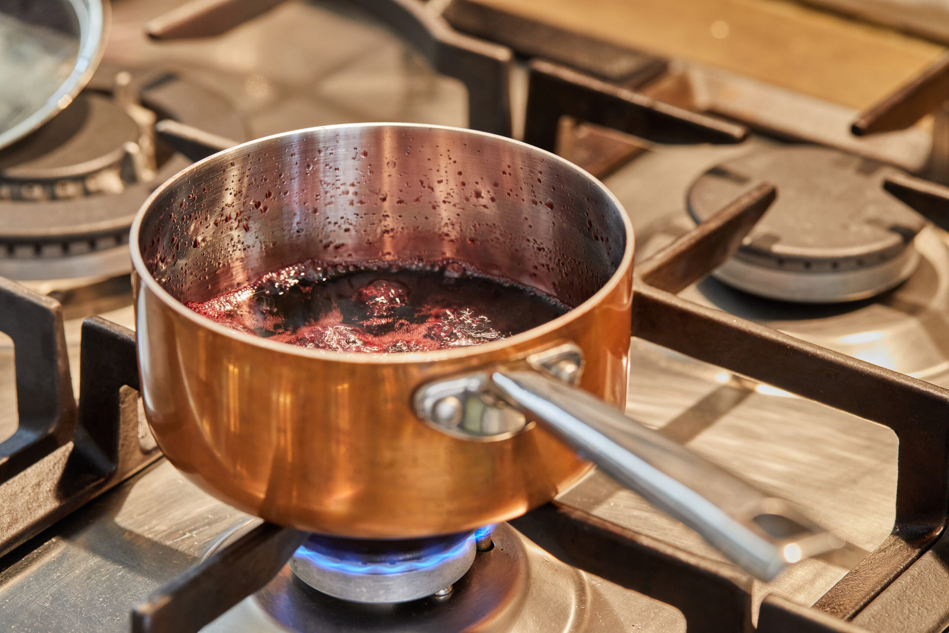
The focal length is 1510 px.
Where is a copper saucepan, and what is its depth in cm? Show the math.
Position in the image: (415, 399)
Opposite edges: (130, 242), (832, 541)
Apparent size = √((832 - 130)² + (541 - 242)²) = 763 px
Physical size ≈ 23.6 cm
Distance from the camera = focal length · physical size / apparent size = 1510 · 23.6 / 763 = 46.7 cm
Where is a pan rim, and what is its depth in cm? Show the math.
Position in the image: (380, 358)
Opposite edges: (133, 267), (626, 270)
Apparent size = √((626 - 133)² + (270 - 267)²) = 493 px
Physical size ≈ 14.5 cm
Distance from the camera = focal length · physical size / apparent size = 1510 · 14.5 / 493 = 44.4 cm
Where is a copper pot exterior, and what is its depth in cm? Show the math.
Position in the image: (353, 421)
Opposite edges: (148, 410), (619, 406)
Apparent size = √((619 - 148)² + (410 - 406)²) = 471 px
Physical size ≈ 14.3 cm
Distance from the camera = focal length · physical size / apparent size = 1510 · 14.3 / 471 = 45.8 cm
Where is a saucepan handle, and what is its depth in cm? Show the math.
Position in the image: (628, 458)
Opposite edges: (435, 382), (841, 546)
Apparent size = √((841 - 435)² + (546 - 382)²) = 438 px
Physical size ≈ 12.0 cm
Distance from the camera = focal length · physical size / apparent size = 1510 · 12.0 / 438 = 41.4 cm
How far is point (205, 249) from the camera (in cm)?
58.4
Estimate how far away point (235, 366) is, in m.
0.449
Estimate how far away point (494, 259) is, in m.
0.621
